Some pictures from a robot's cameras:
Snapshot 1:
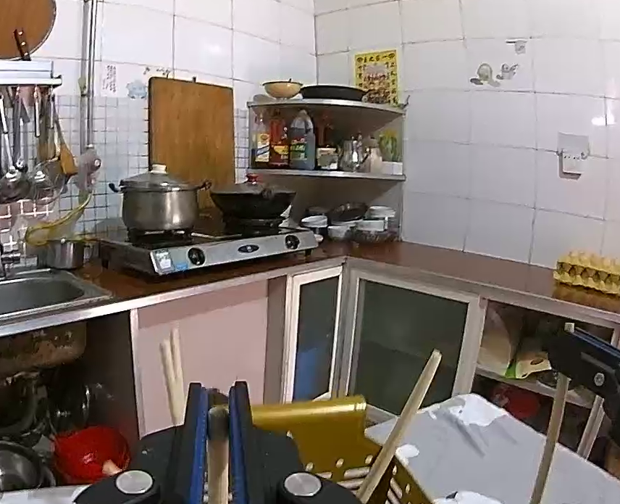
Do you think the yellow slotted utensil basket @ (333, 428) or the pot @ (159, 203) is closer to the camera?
the yellow slotted utensil basket

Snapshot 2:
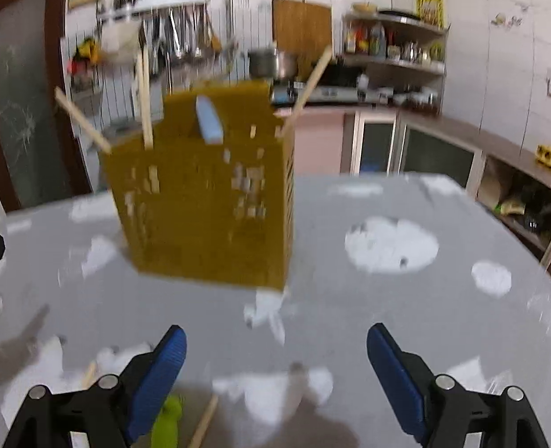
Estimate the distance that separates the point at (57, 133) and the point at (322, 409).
roughly 1.69 m

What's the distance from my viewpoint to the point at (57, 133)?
roughly 1.10 m

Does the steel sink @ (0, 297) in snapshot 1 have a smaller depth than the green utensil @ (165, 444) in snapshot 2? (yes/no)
no

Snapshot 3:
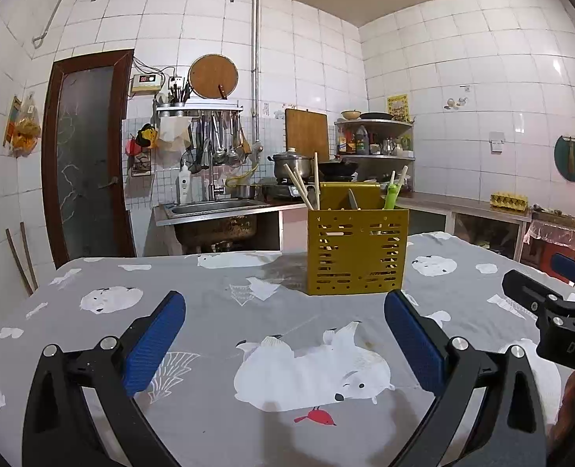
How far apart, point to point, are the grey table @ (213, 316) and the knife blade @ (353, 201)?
roughly 0.27 m

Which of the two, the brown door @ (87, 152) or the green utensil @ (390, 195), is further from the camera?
the brown door

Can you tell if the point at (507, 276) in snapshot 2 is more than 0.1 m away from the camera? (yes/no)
yes

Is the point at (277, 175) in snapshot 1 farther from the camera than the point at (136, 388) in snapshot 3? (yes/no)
yes

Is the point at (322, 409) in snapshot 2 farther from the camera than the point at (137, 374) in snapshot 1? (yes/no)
no

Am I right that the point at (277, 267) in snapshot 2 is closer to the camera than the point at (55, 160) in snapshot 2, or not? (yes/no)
yes

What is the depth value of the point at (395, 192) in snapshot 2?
roughly 0.38 m

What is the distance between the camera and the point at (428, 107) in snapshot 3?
roughly 1.69 m

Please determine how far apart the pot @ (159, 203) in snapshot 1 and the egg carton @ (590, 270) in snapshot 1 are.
roughly 1.48 m

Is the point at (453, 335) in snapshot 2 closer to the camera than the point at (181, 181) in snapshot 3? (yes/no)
yes

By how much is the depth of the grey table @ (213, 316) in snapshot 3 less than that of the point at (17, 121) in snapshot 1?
0.84 m

